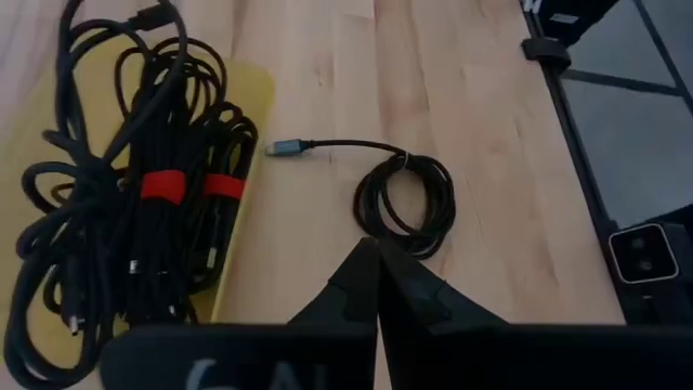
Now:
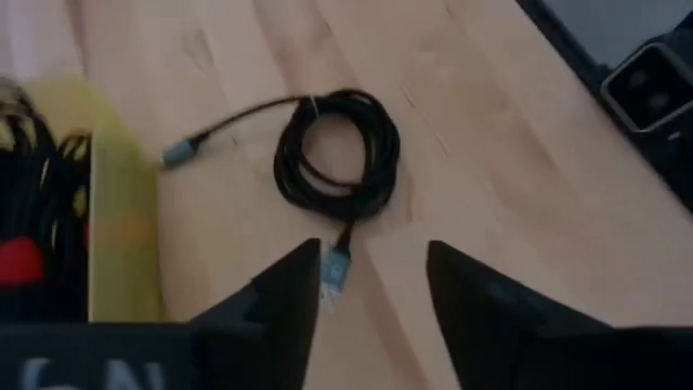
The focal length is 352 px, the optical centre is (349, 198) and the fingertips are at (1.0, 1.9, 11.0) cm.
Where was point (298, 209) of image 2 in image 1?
[364, 232]
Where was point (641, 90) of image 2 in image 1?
[637, 252]
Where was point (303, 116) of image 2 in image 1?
[394, 164]
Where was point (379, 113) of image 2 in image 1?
[449, 188]
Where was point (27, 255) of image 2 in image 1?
[178, 183]
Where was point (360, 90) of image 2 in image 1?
[440, 164]
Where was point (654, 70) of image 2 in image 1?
[649, 243]
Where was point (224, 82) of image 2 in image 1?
[338, 108]
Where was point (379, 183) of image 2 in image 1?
[432, 238]
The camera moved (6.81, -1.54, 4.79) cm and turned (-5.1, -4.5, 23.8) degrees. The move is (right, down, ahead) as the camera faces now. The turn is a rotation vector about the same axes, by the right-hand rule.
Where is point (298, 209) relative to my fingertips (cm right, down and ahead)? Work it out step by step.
Same point in image 1: (364, 232)
Lens distortion: small
Without the rotation = (364, 232) rotated by (5.1, 4.5, -23.8) degrees = (397, 187)
Parallax in x = 397 - 298 = 99 px
Pixels from centre = 397 - 349 = 48 px
Depth = (focal length * move right - pixels from centre * move ahead) / parallax = (352 * 6.81 - 48 * 4.79) / 99 = (2397.12 - 229.92) / 99 = 2167.2 / 99 = 21.9 cm
Right of the camera = (x - centre x) * depth / focal length = (298 - 349) * 21.9 / 352 = -3.2 cm
Down from the camera = (y - centre y) * depth / focal length = (209 - 198) * 21.9 / 352 = 0.7 cm
Offset = (right, down, depth) - fingertips = (-3.2, 0.7, 21.9) - (1.0, 1.9, 11.0) = (-4.2, -1.2, 10.9) cm
Between the fingers? no
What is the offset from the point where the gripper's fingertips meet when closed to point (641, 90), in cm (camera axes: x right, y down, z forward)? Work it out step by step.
Same point in image 1: (637, 252)
Lens distortion: small
Without the rotation = (637, 252) rotated by (5.1, 4.5, -23.8) degrees = (678, 88)
Parallax in x = 678 - 641 = 37 px
Pixels from centre = 678 - 349 = 329 px
Depth = (focal length * move right - pixels from centre * move ahead) / parallax = (352 * 6.81 - 329 * 4.79) / 37 = (2397.12 - 1575.91) / 37 = 821.21 / 37 = 22.2 cm
Right of the camera: about 18.7 cm
Down from the camera: about -6.9 cm
Offset = (right, down, depth) - fingertips = (18.7, -6.9, 22.2) - (1.0, 1.9, 11.0) = (17.7, -8.8, 11.2) cm
Between the fingers? no
